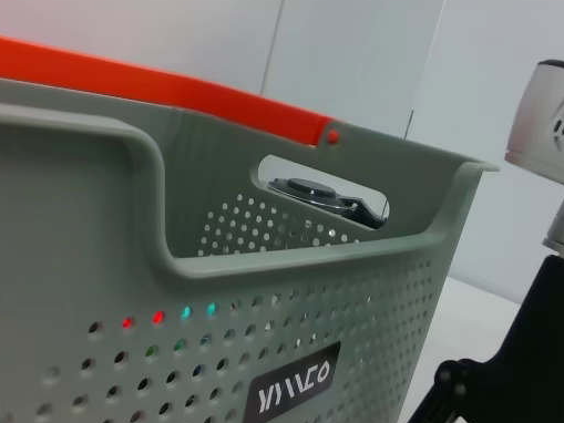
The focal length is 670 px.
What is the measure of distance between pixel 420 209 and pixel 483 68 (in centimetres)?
56.8

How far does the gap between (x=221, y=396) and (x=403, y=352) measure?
15.6 centimetres

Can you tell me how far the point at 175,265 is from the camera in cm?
17.6

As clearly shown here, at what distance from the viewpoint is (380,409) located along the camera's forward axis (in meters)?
0.35

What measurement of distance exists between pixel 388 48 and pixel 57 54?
53.8cm

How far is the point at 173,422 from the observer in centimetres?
20.7

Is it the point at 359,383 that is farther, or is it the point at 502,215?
the point at 502,215

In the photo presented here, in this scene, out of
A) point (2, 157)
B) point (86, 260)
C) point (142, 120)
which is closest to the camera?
point (2, 157)

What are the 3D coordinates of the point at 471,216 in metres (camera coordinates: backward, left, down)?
(-0.931, -0.262, 0.007)

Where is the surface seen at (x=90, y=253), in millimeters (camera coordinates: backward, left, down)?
(-162, 45, 10)

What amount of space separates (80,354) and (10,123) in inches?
2.70

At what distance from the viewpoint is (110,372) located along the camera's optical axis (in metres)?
0.18

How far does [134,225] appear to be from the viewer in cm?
16.6

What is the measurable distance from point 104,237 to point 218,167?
34.2 centimetres

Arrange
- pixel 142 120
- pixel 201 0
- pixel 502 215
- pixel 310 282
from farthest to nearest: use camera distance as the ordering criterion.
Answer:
pixel 502 215
pixel 201 0
pixel 142 120
pixel 310 282

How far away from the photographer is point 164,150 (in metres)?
0.50

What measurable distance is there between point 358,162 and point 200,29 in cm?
21.0

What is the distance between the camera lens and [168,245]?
0.52m

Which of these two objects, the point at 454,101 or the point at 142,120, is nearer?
the point at 142,120

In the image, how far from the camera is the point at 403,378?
36.6 cm

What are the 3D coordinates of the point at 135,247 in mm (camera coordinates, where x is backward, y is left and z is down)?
(-170, 37, 9)

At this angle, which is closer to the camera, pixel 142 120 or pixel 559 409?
pixel 559 409

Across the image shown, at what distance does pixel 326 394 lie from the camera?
281 mm
